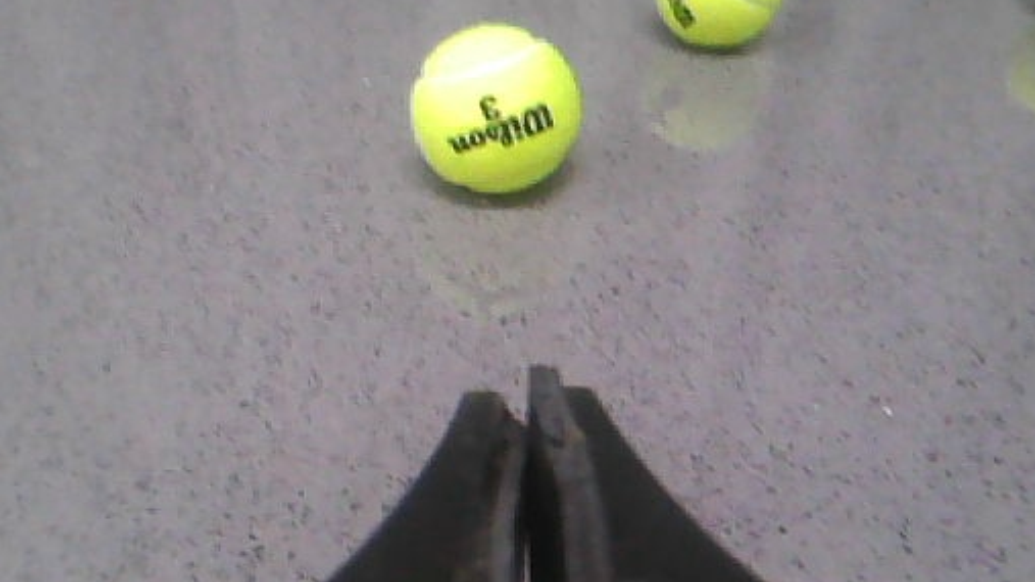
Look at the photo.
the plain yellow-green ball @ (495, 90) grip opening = 2.6 inches
